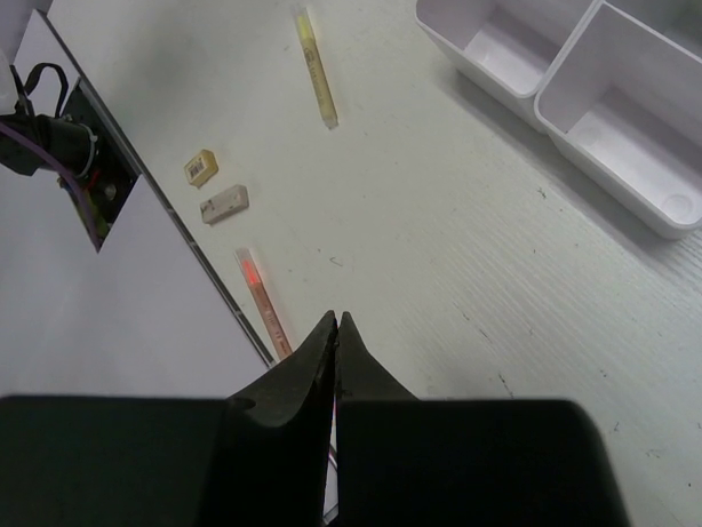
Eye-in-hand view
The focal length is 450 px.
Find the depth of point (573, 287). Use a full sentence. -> The camera sees point (573, 287) at a depth of 27.1 cm.
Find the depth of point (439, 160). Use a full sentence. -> The camera sees point (439, 160) at a depth of 32.2 cm.
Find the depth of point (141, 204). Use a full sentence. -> The camera sees point (141, 204) at a depth of 51.1 cm.
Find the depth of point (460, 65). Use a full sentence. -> The camera sees point (460, 65) at a depth of 28.6 cm.
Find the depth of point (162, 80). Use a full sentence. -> The camera sees point (162, 80) at a depth of 50.4 cm.
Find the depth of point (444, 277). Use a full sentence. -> The camera sees point (444, 277) at a depth of 31.6 cm.
